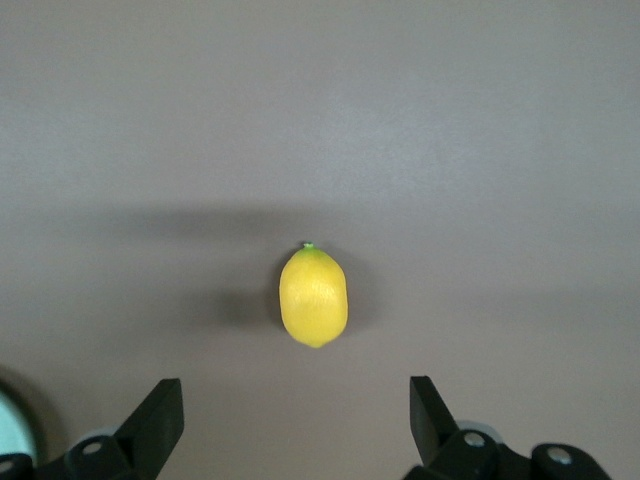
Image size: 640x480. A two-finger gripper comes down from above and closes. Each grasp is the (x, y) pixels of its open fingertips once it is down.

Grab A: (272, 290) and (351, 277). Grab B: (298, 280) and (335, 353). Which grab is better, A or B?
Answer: A

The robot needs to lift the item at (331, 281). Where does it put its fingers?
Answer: [[269, 298], [358, 289]]

